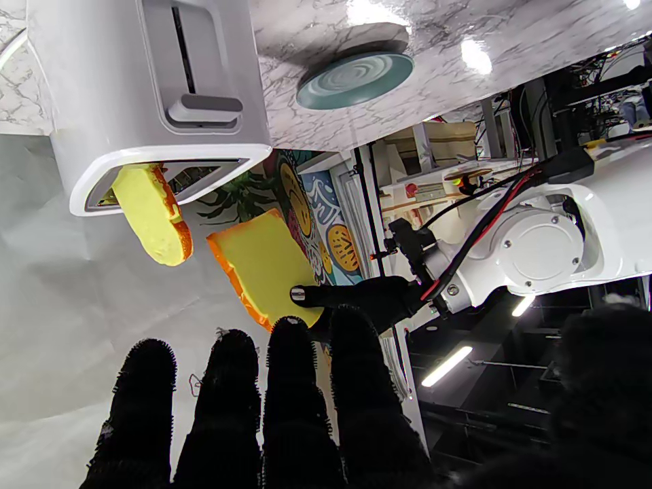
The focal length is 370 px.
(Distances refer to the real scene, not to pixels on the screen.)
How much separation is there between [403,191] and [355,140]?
184.0 centimetres

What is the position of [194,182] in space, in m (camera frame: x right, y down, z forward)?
(-0.126, -0.059, 0.346)

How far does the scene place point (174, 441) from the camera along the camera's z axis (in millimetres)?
790

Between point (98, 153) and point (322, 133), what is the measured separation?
2.392 feet

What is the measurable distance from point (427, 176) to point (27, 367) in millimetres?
2521

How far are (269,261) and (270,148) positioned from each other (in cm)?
13.9

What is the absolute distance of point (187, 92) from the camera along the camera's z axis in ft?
0.757

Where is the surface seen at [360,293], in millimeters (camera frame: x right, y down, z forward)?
(35, 52, 401)

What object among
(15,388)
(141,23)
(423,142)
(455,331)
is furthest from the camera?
(455,331)

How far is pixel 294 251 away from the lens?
41.2 centimetres

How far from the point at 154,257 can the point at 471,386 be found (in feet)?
14.313

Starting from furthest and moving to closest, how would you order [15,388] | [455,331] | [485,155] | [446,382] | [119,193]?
[455,331], [446,382], [485,155], [15,388], [119,193]

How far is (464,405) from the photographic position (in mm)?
3828

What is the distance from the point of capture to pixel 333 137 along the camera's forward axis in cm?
96.5

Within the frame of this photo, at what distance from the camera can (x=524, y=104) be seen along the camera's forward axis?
9.669 ft

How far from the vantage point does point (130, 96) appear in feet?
0.675

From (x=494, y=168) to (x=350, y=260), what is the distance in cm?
213.2

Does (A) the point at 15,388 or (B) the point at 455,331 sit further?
(B) the point at 455,331

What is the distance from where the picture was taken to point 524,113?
9.831 ft

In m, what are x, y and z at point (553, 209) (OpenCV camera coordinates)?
(0.206, -0.032, 0.358)

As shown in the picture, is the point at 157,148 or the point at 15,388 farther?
the point at 15,388

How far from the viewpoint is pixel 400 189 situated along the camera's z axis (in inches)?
110.65
